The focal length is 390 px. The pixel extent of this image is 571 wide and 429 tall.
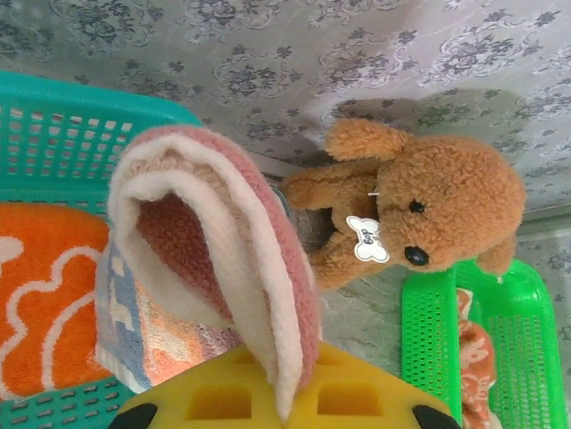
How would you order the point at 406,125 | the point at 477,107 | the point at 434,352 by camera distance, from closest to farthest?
the point at 477,107 < the point at 406,125 < the point at 434,352

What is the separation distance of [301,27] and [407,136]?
127mm

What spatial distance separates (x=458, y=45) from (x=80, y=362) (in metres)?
0.346

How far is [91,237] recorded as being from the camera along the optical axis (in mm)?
283

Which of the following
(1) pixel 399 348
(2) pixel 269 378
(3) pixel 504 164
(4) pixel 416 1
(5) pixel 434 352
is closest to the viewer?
(2) pixel 269 378

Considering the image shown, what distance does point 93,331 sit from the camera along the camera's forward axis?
27.0 cm

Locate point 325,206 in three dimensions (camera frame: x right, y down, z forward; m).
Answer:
(0.044, -0.009, 0.436)

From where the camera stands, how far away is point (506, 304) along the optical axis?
0.603 metres

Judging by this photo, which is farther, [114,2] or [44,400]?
[44,400]

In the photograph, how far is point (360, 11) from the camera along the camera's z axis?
0.253 metres

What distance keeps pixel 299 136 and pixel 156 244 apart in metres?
0.347

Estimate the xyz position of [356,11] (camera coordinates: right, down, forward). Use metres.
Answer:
(0.046, -0.131, 0.253)

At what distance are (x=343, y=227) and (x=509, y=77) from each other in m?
0.192

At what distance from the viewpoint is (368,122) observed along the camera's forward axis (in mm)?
340

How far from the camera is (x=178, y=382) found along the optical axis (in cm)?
7.0

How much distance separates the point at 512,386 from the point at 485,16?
1.757 ft

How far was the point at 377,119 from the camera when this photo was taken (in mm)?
384

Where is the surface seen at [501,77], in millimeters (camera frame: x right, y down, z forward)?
(175, -111, 319)

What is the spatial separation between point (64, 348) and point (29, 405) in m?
0.052

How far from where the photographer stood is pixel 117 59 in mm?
299

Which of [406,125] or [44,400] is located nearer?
[44,400]

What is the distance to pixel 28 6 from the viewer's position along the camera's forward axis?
0.813 ft

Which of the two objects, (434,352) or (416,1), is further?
(434,352)
